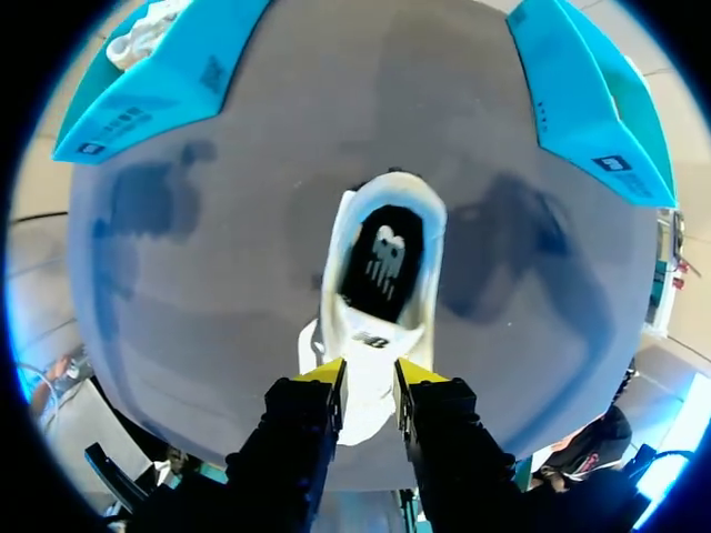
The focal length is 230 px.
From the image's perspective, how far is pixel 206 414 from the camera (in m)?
0.265

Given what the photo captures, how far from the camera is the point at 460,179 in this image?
22.5 cm

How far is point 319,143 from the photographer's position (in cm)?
20.8

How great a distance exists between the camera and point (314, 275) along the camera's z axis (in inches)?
9.21

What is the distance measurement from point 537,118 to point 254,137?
36.0 centimetres

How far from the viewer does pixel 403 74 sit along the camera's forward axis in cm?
19.6

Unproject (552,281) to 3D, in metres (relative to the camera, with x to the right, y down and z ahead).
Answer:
(0.255, 0.012, 0.257)

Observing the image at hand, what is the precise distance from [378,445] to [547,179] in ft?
1.495

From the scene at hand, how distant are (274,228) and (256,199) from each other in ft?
0.126

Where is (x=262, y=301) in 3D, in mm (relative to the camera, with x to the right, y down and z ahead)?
(-118, 31, 235)

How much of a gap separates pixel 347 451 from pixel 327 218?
341mm

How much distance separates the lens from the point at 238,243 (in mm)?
221

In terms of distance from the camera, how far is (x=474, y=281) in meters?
0.248

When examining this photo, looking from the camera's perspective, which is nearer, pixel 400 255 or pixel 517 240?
pixel 400 255

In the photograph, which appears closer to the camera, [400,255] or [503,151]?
[400,255]

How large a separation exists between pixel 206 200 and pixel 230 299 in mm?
118

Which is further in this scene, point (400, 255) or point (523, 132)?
point (523, 132)

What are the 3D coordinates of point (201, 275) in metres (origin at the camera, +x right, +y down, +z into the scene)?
(-0.200, 0.003, 0.224)

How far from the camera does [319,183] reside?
217 mm

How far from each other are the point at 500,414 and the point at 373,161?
0.421m

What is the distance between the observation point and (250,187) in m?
0.211
